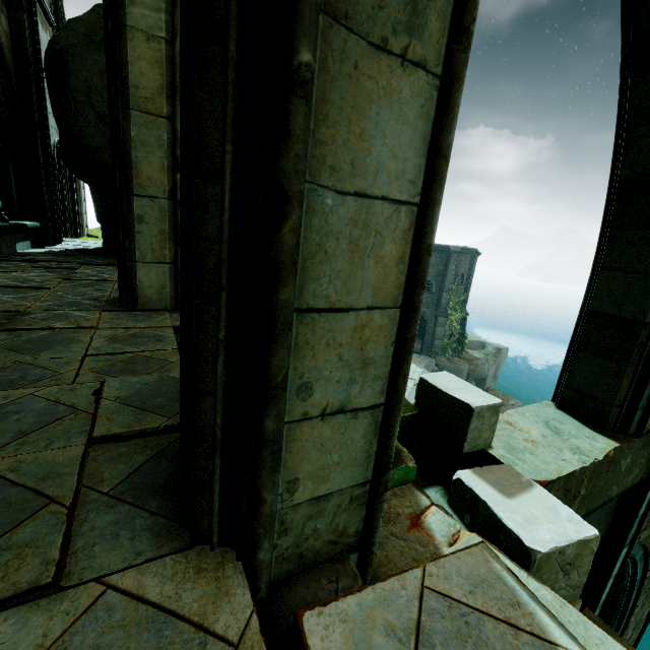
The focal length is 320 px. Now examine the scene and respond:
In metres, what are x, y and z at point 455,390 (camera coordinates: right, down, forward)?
(1.08, 0.54, 2.70)

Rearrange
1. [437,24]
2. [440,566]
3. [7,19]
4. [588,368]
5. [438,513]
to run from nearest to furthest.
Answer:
[437,24] < [440,566] < [438,513] < [588,368] < [7,19]

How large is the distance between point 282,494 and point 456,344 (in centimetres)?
3219

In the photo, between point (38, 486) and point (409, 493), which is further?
point (409, 493)

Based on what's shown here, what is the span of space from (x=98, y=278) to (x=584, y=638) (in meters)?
7.67

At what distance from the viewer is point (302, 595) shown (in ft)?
4.08

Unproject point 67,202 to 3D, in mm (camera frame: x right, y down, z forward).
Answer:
(-11060, -5257, 13961)

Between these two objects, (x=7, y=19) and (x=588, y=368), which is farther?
(x=7, y=19)

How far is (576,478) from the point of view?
8.87 feet

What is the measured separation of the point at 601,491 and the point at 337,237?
3.96m

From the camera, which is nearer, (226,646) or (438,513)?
(226,646)

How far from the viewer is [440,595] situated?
1231 mm

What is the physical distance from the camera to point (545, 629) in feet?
3.80

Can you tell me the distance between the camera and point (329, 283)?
1.02 metres

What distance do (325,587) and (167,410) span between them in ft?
4.50

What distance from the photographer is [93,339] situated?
11.0 ft

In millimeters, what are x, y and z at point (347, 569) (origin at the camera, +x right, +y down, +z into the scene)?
(96, 1022, 1360)

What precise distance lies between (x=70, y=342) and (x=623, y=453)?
5.55 metres

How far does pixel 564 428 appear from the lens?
3.29 m

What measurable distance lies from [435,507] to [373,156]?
2.03 meters

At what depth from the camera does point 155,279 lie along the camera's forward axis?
4.57 m

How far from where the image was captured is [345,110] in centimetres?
89

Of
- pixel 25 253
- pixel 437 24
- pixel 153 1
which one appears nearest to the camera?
pixel 437 24
